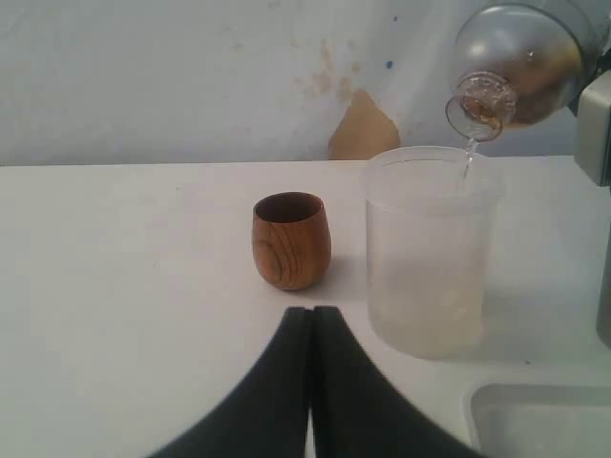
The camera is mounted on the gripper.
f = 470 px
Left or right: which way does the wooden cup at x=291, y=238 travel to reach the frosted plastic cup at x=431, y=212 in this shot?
Right
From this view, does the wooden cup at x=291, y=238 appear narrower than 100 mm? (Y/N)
Y
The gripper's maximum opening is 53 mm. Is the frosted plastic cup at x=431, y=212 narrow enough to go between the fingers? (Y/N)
N
